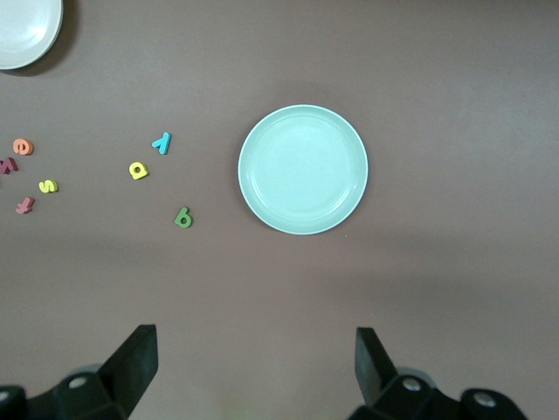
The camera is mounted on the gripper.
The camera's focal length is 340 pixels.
side offset from the gripper to the blue plate at pixel (x=303, y=168): right: 49 mm
required vertical gripper shift to the blue plate at pixel (x=303, y=168), wrist frame: up: 84 mm
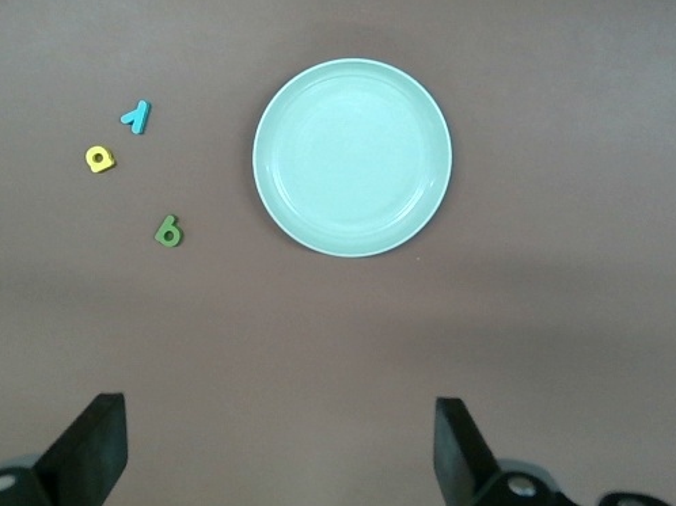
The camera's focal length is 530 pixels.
side offset from the gripper to the blue plate at pixel (x=353, y=147): right: 49 mm
required vertical gripper shift to the blue plate at pixel (x=353, y=147), wrist frame: up: 88 mm
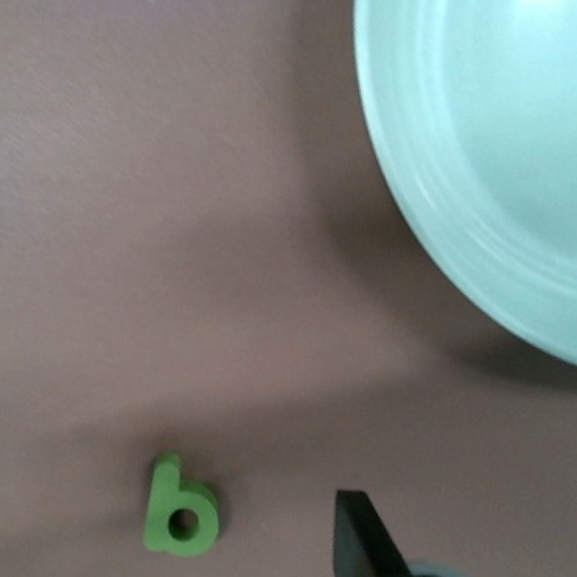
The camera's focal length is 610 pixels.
side offset from the gripper to the blue plate at pixel (x=527, y=36): right: 104 mm
required vertical gripper shift to the blue plate at pixel (x=527, y=36), wrist frame: up: 128 mm
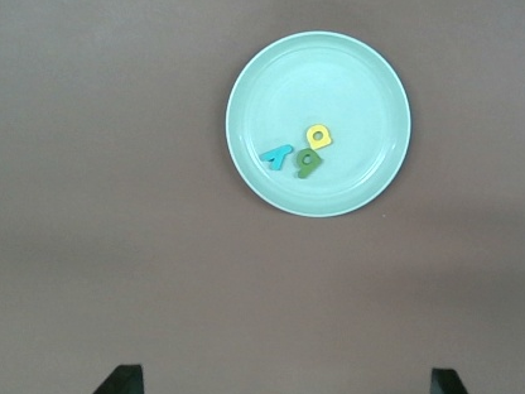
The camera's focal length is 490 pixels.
side offset from the gripper to the blue plate at pixel (x=313, y=78): right: 3 mm
required vertical gripper shift to the blue plate at pixel (x=313, y=78), wrist frame: up: 149 mm
